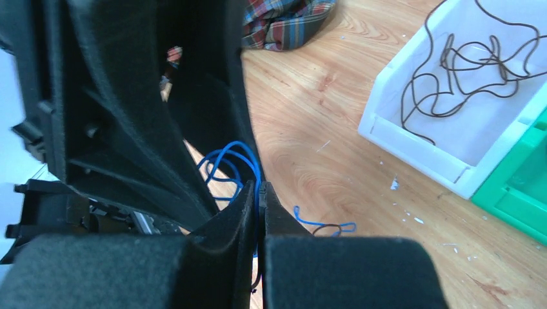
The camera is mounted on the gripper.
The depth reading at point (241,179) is 0.169 meters.
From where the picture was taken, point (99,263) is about 0.032 meters away.
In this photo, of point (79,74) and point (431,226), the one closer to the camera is point (79,74).
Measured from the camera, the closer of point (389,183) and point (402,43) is point (389,183).
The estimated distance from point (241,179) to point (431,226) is 0.205 meters.
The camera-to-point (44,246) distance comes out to 0.033 meters.
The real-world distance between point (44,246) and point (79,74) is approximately 0.068 meters.
